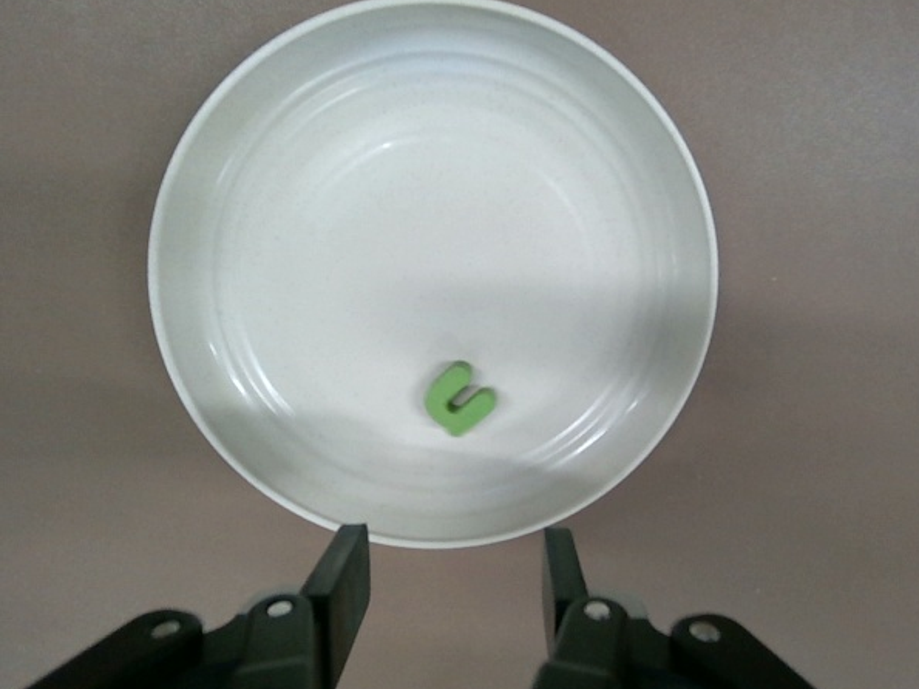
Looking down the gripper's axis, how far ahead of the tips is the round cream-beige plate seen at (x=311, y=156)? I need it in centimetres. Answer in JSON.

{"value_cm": 5.9}

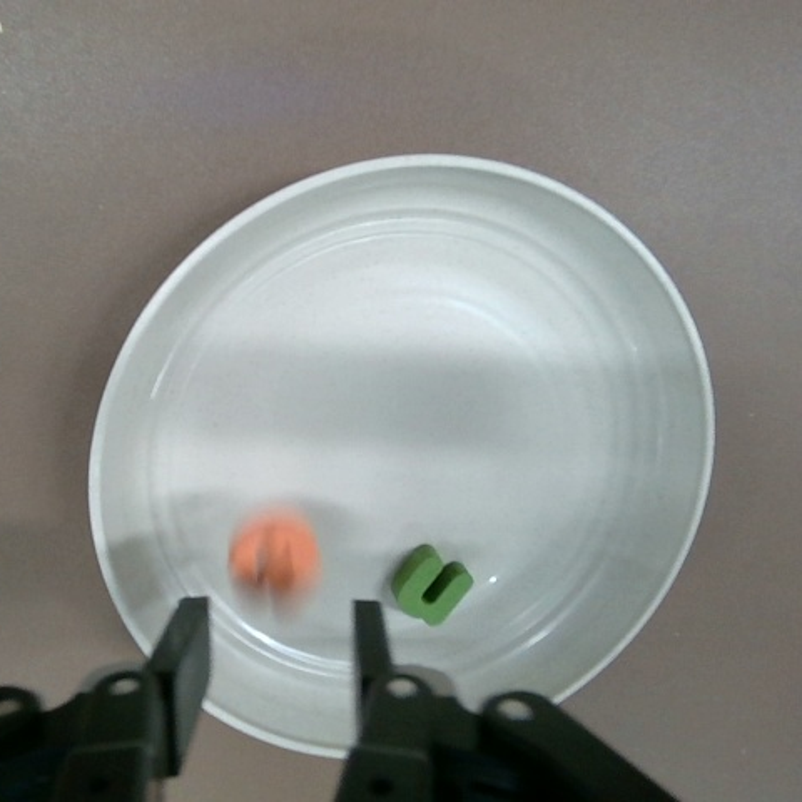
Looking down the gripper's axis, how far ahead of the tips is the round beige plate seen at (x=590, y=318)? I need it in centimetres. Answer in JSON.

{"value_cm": 5.3}

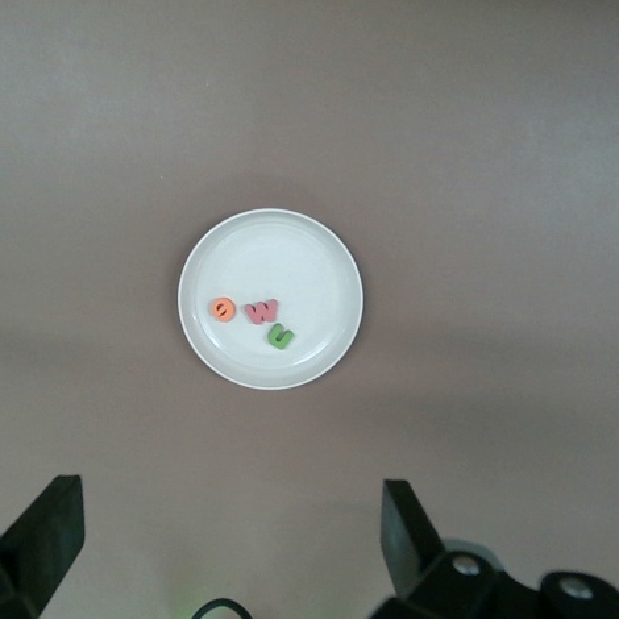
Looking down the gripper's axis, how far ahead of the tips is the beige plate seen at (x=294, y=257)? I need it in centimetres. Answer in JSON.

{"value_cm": 40.1}

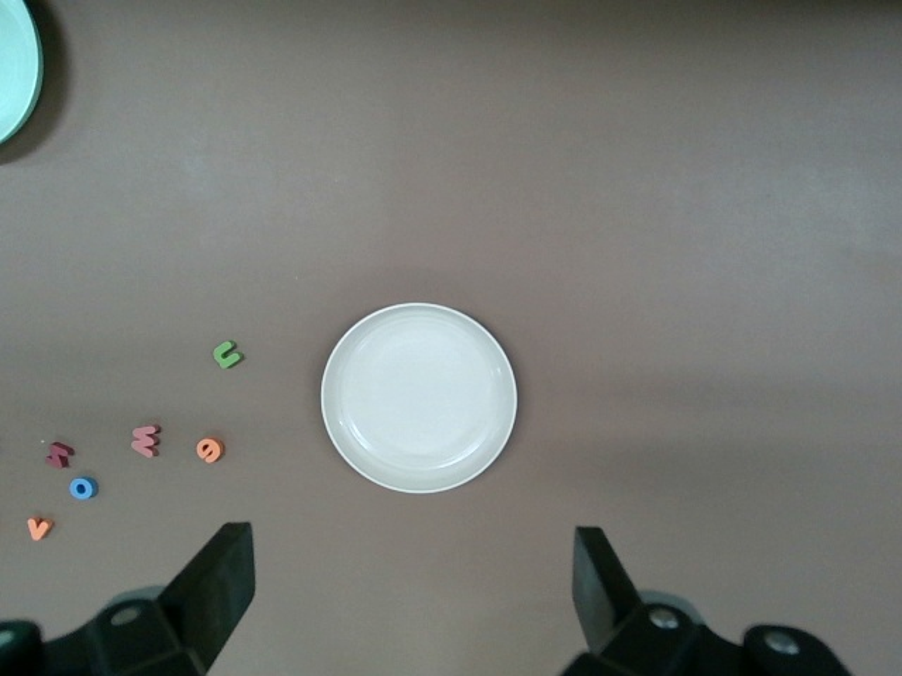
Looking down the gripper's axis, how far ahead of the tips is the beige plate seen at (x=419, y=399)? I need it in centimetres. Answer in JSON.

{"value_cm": 40.5}

